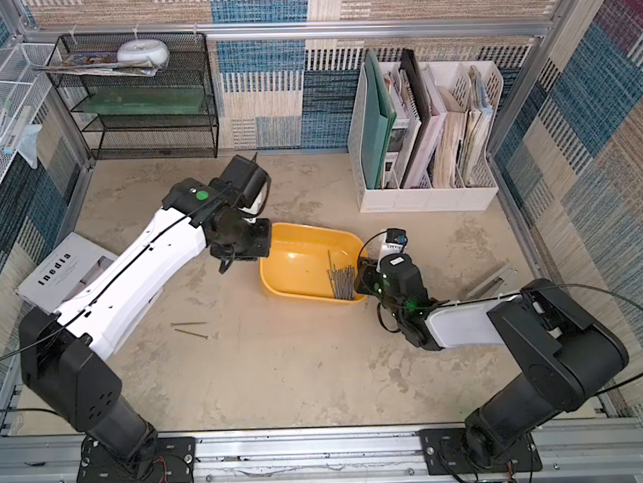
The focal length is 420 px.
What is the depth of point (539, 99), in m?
1.044
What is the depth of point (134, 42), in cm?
93.8
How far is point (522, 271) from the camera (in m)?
0.988
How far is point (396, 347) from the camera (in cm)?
87.7
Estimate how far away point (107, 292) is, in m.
0.458
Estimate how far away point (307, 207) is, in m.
1.106
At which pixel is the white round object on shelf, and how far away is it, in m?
(143, 50), 0.901 m
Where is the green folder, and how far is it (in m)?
(380, 113), 0.863 m
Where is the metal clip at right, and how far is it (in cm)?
(504, 281), 94.4 cm
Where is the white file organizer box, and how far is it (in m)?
(422, 135), 0.905 m
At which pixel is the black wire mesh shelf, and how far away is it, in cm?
(130, 95), 107.7 cm
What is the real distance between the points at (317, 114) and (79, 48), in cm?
61.1
